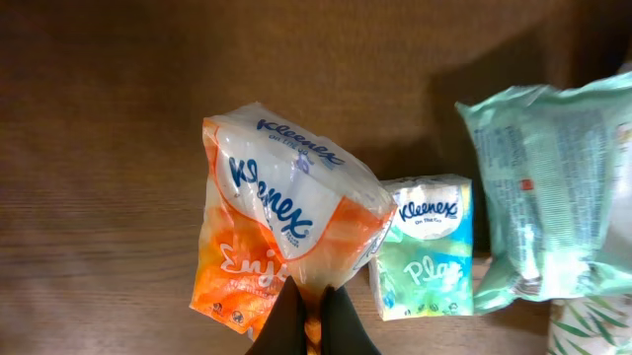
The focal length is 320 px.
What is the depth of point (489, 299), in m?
0.17
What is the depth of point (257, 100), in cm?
18.4
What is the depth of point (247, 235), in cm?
9.3
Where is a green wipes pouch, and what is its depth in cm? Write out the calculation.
Location: (549, 133)
Edge pixels: (544, 86), (562, 297)
Apparent span = sqrt((562 - 544)**2 + (297 - 86)**2) = 212 px
True span ~ 10.5 cm
Distance from the camera = focal length * true span / apparent span = 320 * 10.5 / 212 = 15.8 cm
